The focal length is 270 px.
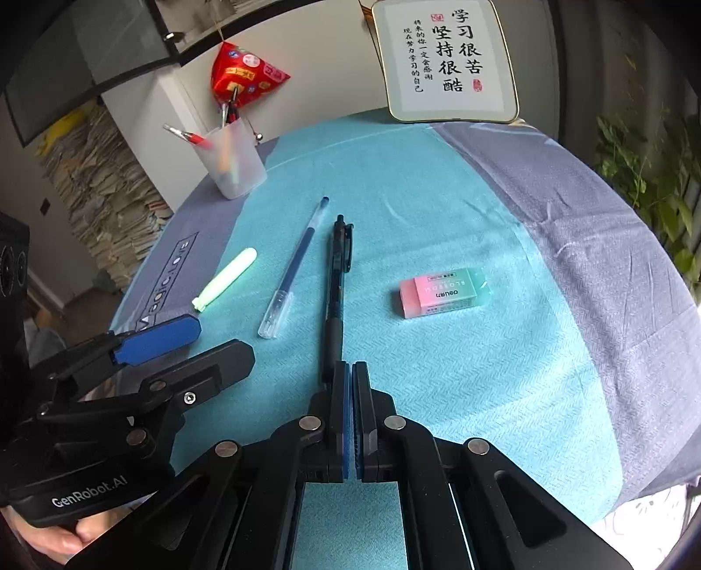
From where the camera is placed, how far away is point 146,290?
0.250 metres

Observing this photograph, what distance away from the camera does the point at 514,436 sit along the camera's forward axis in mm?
89

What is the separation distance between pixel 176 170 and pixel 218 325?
29.53 inches

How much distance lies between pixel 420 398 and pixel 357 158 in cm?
26.7

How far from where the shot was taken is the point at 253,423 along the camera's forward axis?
12.8cm

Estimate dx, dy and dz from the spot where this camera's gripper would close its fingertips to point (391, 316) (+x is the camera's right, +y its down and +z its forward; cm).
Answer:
(2.2, -2.8, 1.6)

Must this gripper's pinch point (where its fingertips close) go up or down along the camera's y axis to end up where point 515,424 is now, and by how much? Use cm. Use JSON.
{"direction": "down", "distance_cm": 1.8}

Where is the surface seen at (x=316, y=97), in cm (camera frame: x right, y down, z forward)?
(-8.3, -52.3, 55.2)

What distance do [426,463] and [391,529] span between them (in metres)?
0.054

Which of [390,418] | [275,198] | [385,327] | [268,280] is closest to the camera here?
[390,418]

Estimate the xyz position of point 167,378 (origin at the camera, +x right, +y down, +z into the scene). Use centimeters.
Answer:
(-6.8, 2.9, 8.1)

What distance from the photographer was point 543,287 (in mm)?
126

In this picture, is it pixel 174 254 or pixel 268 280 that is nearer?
pixel 268 280

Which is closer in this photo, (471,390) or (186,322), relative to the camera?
(471,390)

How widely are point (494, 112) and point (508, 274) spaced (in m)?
0.294

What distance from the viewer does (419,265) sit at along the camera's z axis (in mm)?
160

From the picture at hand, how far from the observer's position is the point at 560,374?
0.096 m

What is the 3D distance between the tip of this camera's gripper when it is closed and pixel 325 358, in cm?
1.6

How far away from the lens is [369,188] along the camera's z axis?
23.4cm

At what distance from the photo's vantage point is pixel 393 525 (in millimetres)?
82

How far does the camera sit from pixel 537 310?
0.119 metres

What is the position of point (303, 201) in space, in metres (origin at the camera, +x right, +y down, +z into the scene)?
(-0.044, -0.098, 0.252)

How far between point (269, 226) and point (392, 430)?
0.216 metres

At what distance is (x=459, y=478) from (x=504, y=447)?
4.2 centimetres

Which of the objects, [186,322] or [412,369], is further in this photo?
[186,322]

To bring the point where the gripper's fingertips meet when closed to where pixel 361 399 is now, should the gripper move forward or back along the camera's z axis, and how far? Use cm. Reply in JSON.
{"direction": "back", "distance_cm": 3.7}

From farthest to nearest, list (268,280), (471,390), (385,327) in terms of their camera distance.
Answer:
(268,280) → (385,327) → (471,390)
